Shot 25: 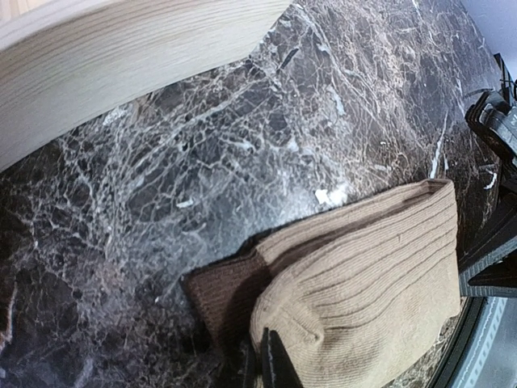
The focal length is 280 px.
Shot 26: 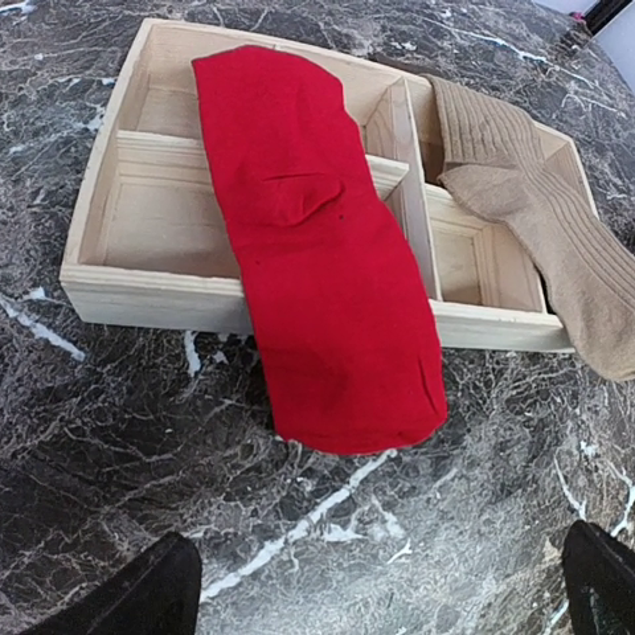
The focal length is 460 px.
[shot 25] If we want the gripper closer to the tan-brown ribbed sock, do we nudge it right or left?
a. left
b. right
b

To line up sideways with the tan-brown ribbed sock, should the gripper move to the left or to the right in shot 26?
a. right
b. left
a

